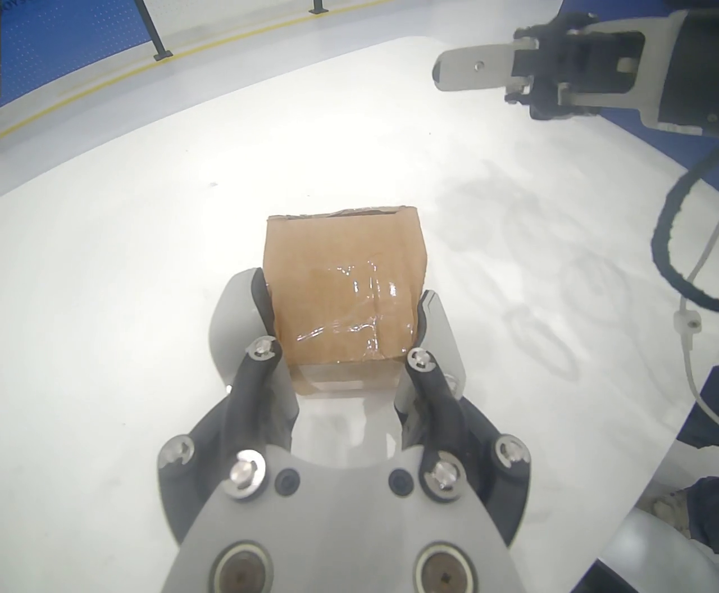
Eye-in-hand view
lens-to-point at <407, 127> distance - 32.6cm.
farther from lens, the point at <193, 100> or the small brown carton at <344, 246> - The point at <193, 100>.
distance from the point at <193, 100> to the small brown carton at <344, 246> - 224.2cm.
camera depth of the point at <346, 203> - 26.4cm.
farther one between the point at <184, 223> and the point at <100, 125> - The point at <100, 125>.
